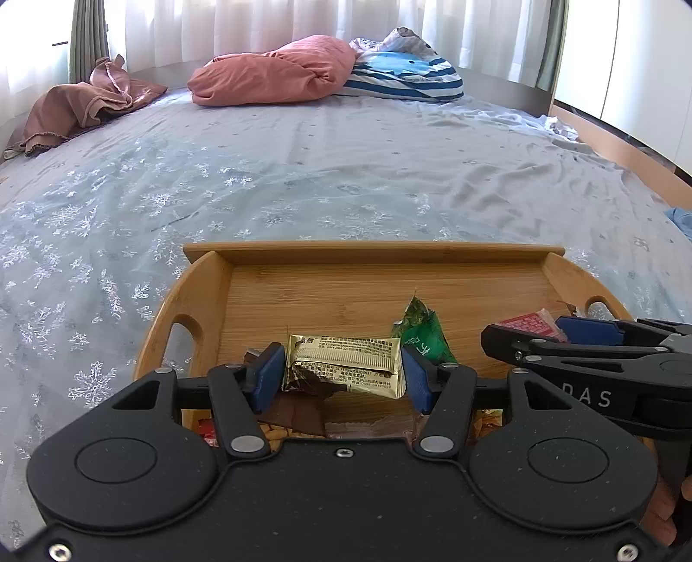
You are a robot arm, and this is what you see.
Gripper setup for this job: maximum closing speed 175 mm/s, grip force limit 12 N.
**How far away from the viewer does the point at (234, 85) sit? Give it in cm. Roughly is fine. Answer in a sentence.**
Measured from the camera, the point at (234, 85) is 74 centimeters away.

**How far is the spot at (277, 71) from where the picture was taken? Give it in cm. Roughly is fine. Answer in a sentence.**
The distance between the lens and the spot at (277, 71) is 75 centimeters.

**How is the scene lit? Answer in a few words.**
Bright daylight from the windows

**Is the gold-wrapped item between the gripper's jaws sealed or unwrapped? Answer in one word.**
Sealed

**Work out how far the bed at (346, 172) is from the camera's viewpoint. Give it in cm. Roughly is fine. Answer in a sentence.**
As far as I can tell, the bed at (346, 172) is 42 centimeters from the camera.

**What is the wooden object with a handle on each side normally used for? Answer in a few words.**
Carrying or serving food and drinks

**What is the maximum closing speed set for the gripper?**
The maximum closing speed is set to 175 mm/s.

